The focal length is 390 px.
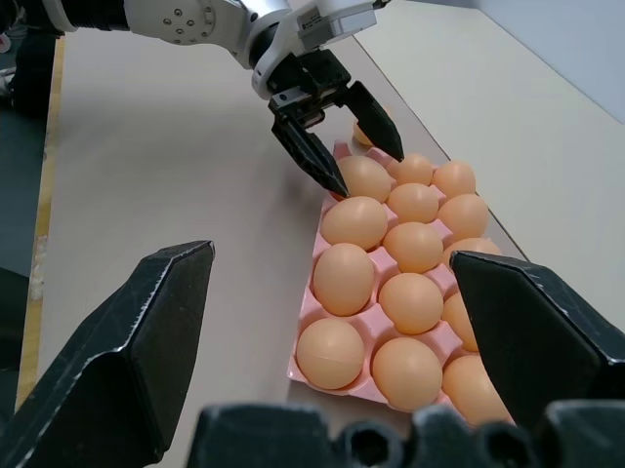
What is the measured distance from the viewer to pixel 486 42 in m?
0.736

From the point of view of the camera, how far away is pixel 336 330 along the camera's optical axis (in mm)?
218

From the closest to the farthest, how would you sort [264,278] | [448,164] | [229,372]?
[229,372] < [264,278] < [448,164]

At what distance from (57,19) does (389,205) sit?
0.291 meters

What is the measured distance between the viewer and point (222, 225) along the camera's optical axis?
0.304 metres

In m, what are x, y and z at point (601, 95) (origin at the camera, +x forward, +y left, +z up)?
(0.606, -0.466, 0.219)

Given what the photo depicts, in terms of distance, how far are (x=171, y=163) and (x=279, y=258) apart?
0.135 m

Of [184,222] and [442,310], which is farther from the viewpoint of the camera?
[184,222]

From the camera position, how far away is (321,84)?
28.7cm

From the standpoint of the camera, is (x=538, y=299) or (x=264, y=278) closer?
(x=538, y=299)

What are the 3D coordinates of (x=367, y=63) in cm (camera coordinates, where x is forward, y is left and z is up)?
(55.5, -8.7, 24.4)

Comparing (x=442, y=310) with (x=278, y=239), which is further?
(x=278, y=239)

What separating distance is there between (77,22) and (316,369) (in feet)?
1.023

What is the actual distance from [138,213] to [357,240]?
169mm

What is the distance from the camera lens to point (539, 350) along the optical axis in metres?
0.069

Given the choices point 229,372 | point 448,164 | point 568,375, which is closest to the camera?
point 568,375

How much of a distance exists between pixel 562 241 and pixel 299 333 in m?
0.302

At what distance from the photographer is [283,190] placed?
13.55 inches

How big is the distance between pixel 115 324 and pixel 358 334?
0.176 m

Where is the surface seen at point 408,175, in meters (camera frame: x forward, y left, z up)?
(0.329, -0.086, 0.048)

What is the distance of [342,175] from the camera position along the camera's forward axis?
0.985 feet

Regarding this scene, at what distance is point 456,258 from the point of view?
102mm

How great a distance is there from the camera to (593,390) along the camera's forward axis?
5.9 cm
